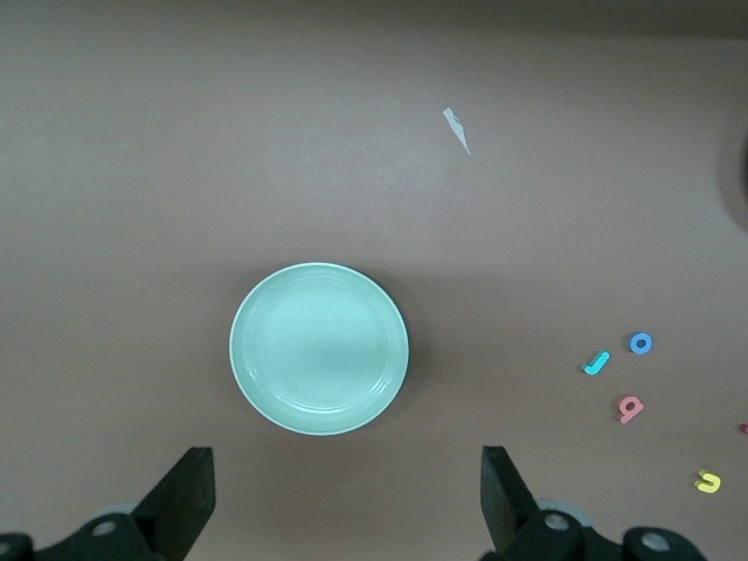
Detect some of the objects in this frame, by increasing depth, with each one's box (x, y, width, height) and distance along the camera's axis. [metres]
1. white paper scrap: [443, 108, 28, 47]; 0.484 m
2. mint green plate: [229, 263, 180, 173]; 0.519 m
3. pink letter: [618, 396, 26, 28]; 0.533 m

